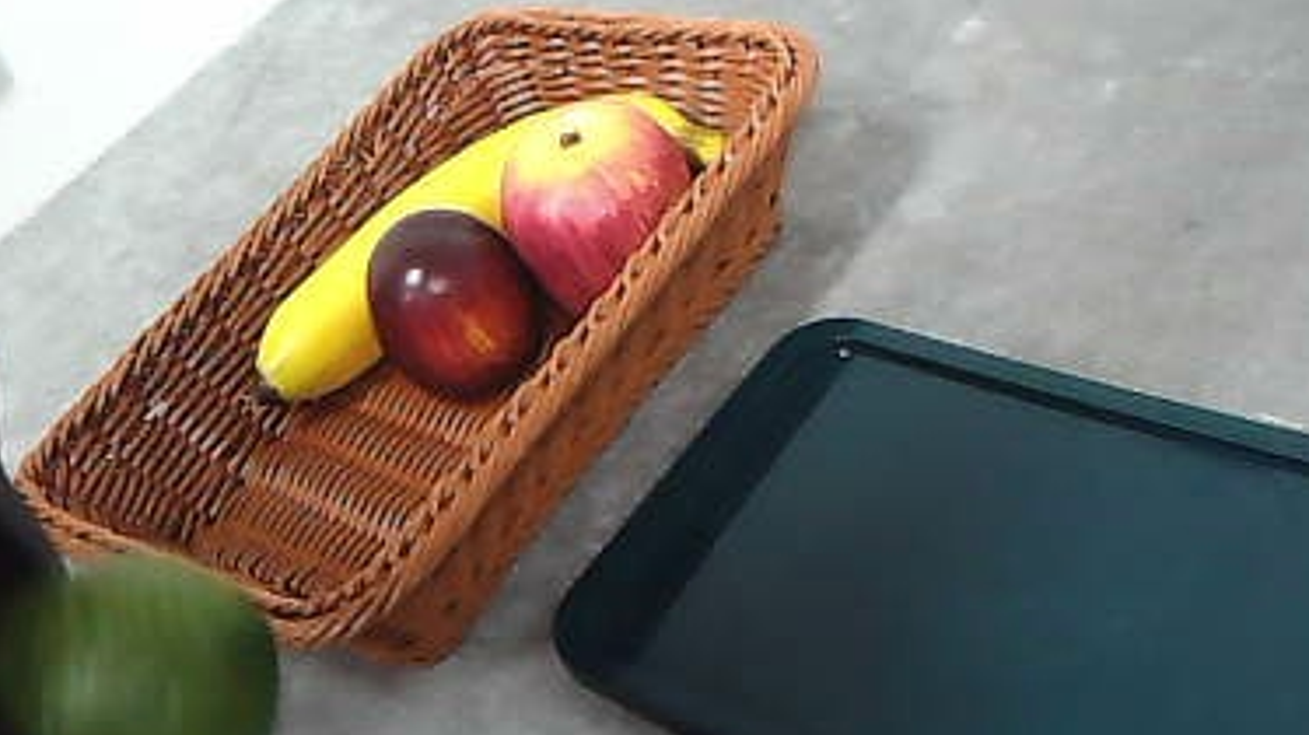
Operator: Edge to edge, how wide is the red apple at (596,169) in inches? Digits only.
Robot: 2.6
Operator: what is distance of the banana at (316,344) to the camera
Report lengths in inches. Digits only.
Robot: 22.6
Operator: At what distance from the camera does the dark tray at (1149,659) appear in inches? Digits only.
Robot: 16.7
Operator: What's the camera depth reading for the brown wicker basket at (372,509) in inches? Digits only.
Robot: 22.1
